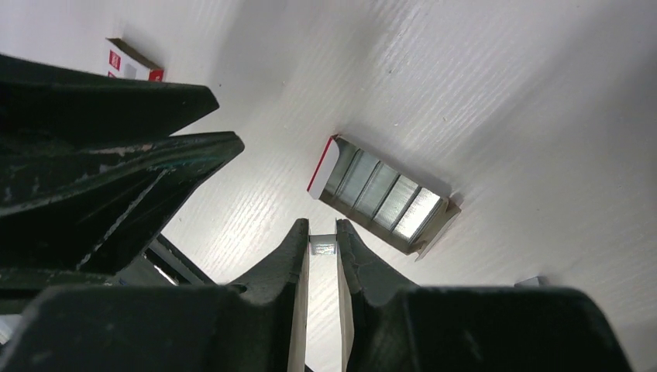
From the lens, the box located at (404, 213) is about eighteen centimetres away.
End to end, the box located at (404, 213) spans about eight centimetres.
